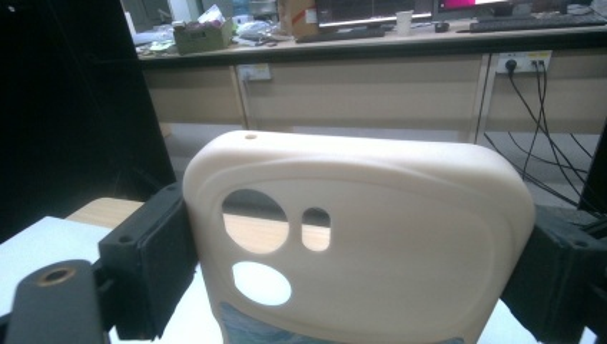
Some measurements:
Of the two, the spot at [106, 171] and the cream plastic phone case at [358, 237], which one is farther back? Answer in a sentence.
Between the spot at [106, 171] and the cream plastic phone case at [358, 237], the object deeper in the scene is the spot at [106, 171].

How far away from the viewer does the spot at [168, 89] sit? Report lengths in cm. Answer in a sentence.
Seen from the camera, the spot at [168, 89] lies at a depth of 186.1 centimetres.

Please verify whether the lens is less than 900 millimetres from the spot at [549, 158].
Nope.

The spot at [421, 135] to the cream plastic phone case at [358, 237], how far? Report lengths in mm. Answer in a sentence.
In the real scene, the spot at [421, 135] and the cream plastic phone case at [358, 237] are separated by 1621 millimetres, point to point.

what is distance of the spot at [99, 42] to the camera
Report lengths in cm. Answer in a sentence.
The spot at [99, 42] lies at roughly 123.9 centimetres from the camera.

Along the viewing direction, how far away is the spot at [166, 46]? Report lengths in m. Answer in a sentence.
The range from the camera to the spot at [166, 46] is 1.797 metres.

